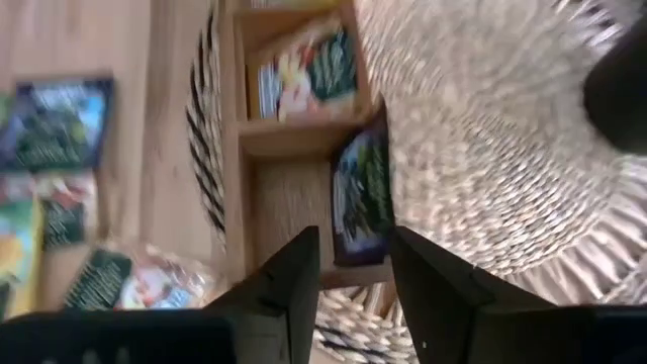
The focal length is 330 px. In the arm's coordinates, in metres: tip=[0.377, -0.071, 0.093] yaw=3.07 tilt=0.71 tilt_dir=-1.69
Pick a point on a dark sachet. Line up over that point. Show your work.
Dark sachet: pixel (359, 198)
Going straight down, the gripper lands at: (347, 258)
Error right in the image ≈ 0.005 m
Error up in the image ≈ 0.027 m
Image right, in the arm's axes = (cos(yaw), sin(yaw)) = (cos(3.07), sin(3.07)) = (-0.997, 0.072)
Image up, in the arm's axes = (-sin(yaw), cos(yaw)) = (-0.072, -0.997)
Move = error right · image right + error up · image up = 0.005 · (-0.997, 0.072) + 0.027 · (-0.072, -0.997) = (-0.007, -0.027) m
New position = tip + move = (0.377, -0.071) + (-0.007, -0.027) = (0.370, -0.098) m
Length of the move = √((-0.007)² + (-0.027)²) = 0.028 m
Lined up already (within 0.02 m)? 0.028 ≥ 0.02, so no
